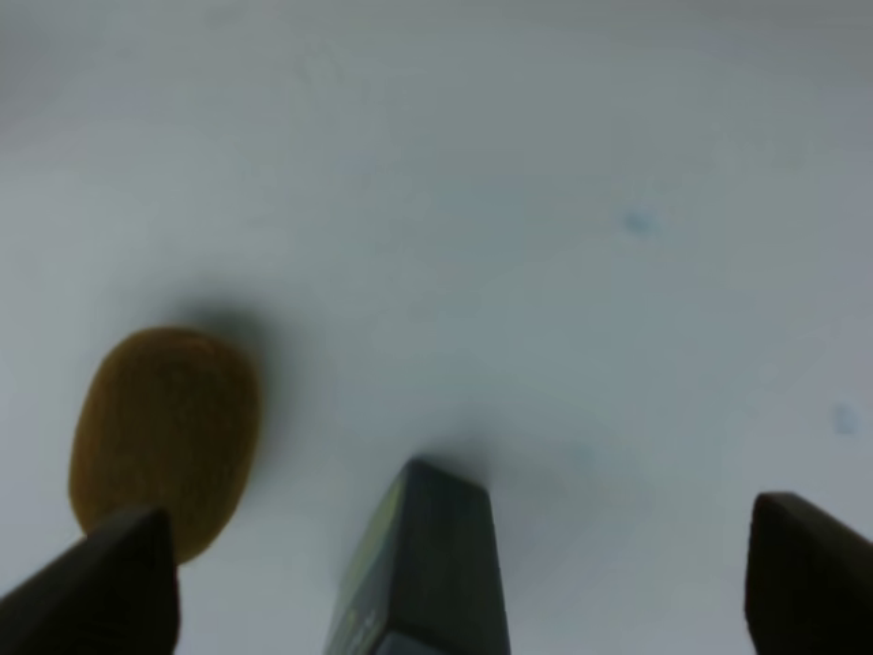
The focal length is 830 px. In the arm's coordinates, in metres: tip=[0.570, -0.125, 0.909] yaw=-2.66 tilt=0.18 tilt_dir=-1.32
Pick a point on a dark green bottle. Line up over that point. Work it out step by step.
Dark green bottle: at (424, 560)
Going straight down, the gripper lands at: (410, 304)
Error right in the picture ≈ 0.001 m
Error up in the picture ≈ -0.055 m
Picture right, in the arm's axes = (cos(yaw), sin(yaw)) = (cos(-2.66), sin(-2.66)) = (-0.886, -0.463)
Picture up, in the arm's axes = (-sin(yaw), cos(yaw)) = (0.463, -0.886)
Move = error right * picture right + error up * picture up = 0.001 * (-0.886, -0.463) + (-0.055) * (0.463, -0.886) = (-0.026, 0.048) m
Target = tip + move = (0.570, -0.125) + (-0.026, 0.048) = (0.544, -0.077) m
Distance to move = sqrt((-0.026)^2 + 0.048^2) = 0.055 m
Already lined up (within 0.02 m)? 0.055 >= 0.02, so no
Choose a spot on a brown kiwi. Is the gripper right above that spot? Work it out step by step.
Brown kiwi: at (164, 431)
Going straight down, the gripper lands at: (410, 304)
Error right in the picture ≈ -0.072 m
Error up in the picture ≈ -0.026 m
Picture right, in the arm's axes = (cos(yaw), sin(yaw)) = (cos(-2.66), sin(-2.66)) = (-0.886, -0.463)
Picture up, in the arm's axes = (-sin(yaw), cos(yaw)) = (0.463, -0.886)
Move = error right * picture right + error up * picture up = -0.072 * (-0.886, -0.463) + (-0.026) * (0.463, -0.886) = (0.052, 0.056) m
Target = tip + move = (0.570, -0.125) + (0.052, 0.056) = (0.622, -0.069) m
Distance to move = sqrt(0.052^2 + 0.056^2) = 0.076 m
Lined up (within 0.02 m)? 0.076 >= 0.02, so no
